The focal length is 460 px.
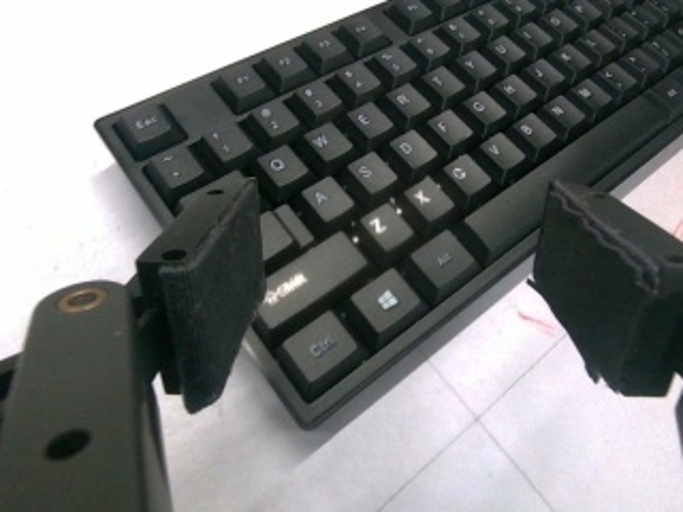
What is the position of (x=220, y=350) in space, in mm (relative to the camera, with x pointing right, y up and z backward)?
(-22, -18, -87)

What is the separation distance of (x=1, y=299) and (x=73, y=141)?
6.5cm

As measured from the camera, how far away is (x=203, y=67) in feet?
0.668

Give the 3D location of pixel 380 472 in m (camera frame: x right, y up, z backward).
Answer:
(0.011, -0.062, -0.132)

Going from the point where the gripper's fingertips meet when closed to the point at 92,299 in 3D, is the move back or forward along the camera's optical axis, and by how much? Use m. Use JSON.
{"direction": "back", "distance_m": 0.029}

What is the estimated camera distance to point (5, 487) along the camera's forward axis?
49 millimetres

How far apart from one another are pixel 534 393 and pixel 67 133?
0.633ft

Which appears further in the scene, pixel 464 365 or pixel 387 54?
pixel 387 54

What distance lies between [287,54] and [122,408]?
0.517 feet

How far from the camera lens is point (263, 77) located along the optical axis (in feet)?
0.592

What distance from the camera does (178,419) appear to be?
135 mm

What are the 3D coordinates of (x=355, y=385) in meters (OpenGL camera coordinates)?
(0.004, -0.036, -0.129)

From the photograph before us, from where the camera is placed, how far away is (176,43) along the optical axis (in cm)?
21.0

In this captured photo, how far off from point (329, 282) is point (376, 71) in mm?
95

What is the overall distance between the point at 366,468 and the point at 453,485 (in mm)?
26

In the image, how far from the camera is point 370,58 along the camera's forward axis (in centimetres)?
18.5

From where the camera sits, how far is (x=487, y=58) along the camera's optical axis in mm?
194

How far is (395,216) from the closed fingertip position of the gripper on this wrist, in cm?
4.6

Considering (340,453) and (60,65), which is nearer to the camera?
(340,453)

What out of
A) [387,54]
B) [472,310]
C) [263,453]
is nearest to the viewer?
[263,453]

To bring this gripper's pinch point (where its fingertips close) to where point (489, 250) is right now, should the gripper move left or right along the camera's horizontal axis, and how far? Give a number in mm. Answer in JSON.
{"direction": "right", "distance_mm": 38}

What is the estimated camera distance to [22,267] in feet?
0.506

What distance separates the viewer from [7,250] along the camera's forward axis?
0.157 meters

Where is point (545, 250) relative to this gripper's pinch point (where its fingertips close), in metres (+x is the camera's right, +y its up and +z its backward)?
(0.035, -0.003, 0.004)

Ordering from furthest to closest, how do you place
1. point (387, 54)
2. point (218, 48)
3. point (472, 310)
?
point (218, 48), point (387, 54), point (472, 310)

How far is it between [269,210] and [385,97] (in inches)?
2.52

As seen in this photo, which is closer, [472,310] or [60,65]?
[472,310]
